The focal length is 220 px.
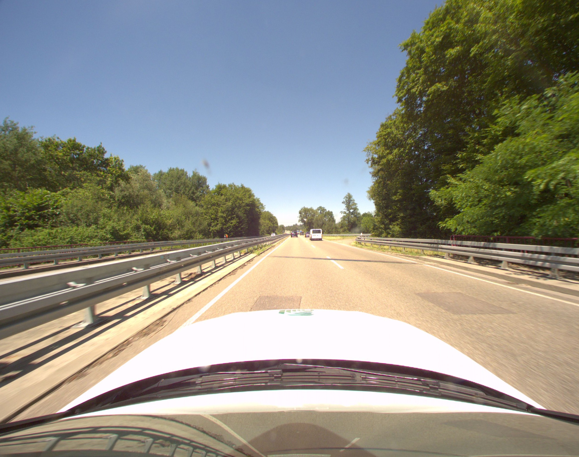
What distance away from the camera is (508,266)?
7.31 metres

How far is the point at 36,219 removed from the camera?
64.5 ft

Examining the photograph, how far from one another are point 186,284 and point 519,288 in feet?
28.8

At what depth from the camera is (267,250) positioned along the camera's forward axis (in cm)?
1810

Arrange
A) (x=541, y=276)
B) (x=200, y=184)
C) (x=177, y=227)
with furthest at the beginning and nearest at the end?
(x=200, y=184) > (x=177, y=227) > (x=541, y=276)

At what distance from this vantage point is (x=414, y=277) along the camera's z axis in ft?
22.3

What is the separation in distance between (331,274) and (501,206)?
6.98 meters

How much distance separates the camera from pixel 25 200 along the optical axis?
20476 mm

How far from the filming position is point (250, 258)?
37.8ft

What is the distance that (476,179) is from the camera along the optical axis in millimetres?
7703

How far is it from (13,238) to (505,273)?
3157cm

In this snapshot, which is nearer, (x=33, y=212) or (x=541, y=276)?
(x=541, y=276)

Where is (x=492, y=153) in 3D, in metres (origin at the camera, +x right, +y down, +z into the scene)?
(5.97, -2.19, 6.50)

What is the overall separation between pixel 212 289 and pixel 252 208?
6489cm

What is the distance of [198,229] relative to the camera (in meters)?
37.8

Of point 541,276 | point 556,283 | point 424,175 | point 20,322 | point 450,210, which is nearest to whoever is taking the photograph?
point 20,322

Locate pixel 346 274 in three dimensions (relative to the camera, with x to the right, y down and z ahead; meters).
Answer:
(1.86, 1.62, 7.58)

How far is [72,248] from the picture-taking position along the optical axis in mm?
15926

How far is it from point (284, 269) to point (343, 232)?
66969 millimetres

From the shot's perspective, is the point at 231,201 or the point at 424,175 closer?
the point at 424,175

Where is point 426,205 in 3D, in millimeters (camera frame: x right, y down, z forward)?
(10358, -1695, 16939)

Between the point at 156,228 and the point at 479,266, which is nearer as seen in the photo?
the point at 479,266

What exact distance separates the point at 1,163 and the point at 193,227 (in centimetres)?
2098
